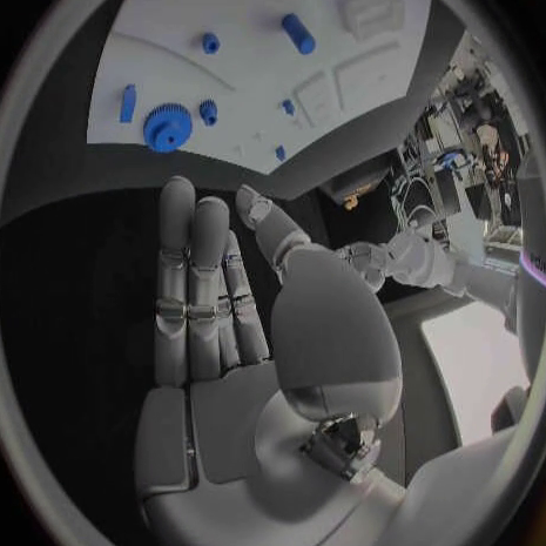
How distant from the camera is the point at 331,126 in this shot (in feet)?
0.887

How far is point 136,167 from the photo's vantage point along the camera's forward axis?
0.534 ft

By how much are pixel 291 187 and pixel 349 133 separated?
301 mm

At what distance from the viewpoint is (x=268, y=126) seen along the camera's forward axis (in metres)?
0.223

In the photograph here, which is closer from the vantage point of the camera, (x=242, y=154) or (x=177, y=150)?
(x=177, y=150)

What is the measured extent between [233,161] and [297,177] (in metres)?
0.311

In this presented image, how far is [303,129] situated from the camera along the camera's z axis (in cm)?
26.2

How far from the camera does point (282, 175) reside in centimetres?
46.0

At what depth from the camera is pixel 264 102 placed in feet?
0.564

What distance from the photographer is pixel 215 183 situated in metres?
0.339

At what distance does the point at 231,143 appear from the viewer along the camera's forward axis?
0.754 ft

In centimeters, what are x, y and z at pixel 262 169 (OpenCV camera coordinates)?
(-2.6, -20.5, 36.1)

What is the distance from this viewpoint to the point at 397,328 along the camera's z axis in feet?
7.653

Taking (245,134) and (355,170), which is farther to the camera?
(355,170)

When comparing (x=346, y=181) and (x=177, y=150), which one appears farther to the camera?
(x=346, y=181)

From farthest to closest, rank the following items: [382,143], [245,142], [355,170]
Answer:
[355,170]
[382,143]
[245,142]

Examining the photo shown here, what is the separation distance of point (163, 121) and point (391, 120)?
51.0 centimetres

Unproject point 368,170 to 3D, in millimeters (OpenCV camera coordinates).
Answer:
(813, -694, 1107)

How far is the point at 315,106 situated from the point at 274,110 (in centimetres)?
6.9

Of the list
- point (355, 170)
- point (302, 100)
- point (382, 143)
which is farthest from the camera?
point (355, 170)

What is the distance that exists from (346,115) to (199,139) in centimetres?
28.2

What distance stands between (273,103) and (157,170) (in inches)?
7.87

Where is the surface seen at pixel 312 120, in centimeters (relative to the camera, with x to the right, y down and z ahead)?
(7.4, -22.3, 23.3)
